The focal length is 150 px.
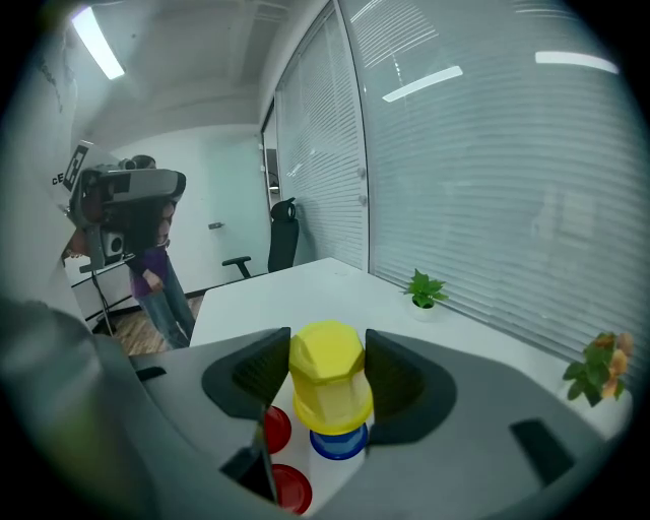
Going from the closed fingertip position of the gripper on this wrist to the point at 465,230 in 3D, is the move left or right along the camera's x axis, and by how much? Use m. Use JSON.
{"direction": "right", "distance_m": 0.328}

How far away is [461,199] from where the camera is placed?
10.65 inches

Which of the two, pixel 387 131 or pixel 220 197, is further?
pixel 220 197

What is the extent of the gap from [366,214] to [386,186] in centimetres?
12.3

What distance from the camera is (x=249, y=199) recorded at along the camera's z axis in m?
1.998

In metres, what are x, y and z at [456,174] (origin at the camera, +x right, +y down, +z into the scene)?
(0.299, -0.192, 0.264)

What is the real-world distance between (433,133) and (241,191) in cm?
229.3

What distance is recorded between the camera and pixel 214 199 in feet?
5.873

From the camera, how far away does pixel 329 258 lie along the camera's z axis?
779 millimetres

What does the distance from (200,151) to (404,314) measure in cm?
281.0

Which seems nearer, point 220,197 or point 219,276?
point 220,197

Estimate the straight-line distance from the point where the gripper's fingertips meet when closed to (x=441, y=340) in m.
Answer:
0.298

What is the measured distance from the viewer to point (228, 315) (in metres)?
0.384

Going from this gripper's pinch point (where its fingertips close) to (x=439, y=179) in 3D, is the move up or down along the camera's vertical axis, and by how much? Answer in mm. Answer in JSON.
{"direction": "up", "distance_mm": 246}

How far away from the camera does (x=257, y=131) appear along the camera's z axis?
5.875ft

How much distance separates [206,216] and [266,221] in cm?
86.3

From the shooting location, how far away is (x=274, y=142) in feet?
6.454

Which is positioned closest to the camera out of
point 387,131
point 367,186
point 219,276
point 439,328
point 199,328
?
point 439,328

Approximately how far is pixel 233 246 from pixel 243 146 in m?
1.462

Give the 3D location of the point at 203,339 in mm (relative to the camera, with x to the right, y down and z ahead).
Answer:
(-297, 200, 290)

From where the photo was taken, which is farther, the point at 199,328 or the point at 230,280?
the point at 230,280

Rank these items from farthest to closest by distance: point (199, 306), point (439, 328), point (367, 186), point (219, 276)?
1. point (219, 276)
2. point (199, 306)
3. point (367, 186)
4. point (439, 328)

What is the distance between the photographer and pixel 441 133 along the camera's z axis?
0.255 metres

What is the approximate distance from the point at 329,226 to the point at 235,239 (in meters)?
1.797

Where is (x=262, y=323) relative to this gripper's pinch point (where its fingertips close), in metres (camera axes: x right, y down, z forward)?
(-0.152, 0.113, 0.248)

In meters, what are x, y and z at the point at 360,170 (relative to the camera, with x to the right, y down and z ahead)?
(0.119, -0.306, 0.488)

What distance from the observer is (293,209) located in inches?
42.82
